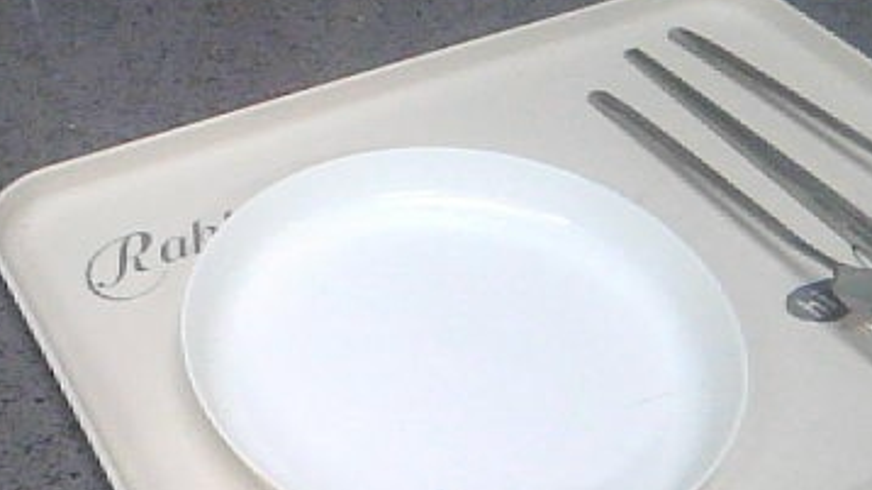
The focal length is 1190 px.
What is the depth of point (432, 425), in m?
0.385
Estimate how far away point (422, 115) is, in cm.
50.2
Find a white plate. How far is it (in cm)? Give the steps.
Position in the image: (415, 325)
Endpoints: (185, 343), (744, 363)
Size in pixels = √((744 − 185)² + (363 − 343)²) = 559 px
True size ≈ 18.2 cm
Distance from the camera = focal length × true size / size in pixels = 1190 × 18.2 / 559 = 38.7 cm
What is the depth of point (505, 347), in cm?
40.9
